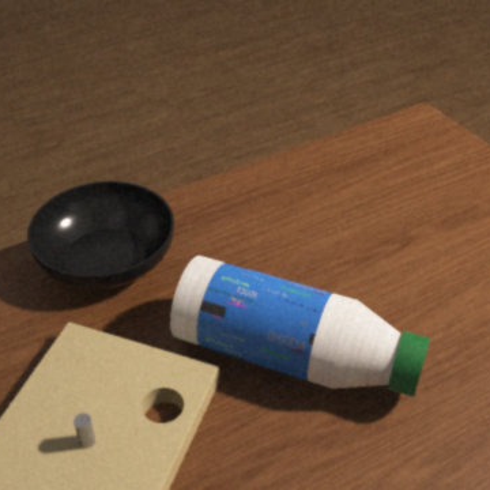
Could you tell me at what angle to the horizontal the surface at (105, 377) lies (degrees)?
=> 0°
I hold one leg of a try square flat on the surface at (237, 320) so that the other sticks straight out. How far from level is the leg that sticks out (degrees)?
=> 39°
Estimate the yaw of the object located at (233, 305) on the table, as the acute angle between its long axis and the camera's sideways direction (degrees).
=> 21°
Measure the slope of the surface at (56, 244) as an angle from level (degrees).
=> 35°
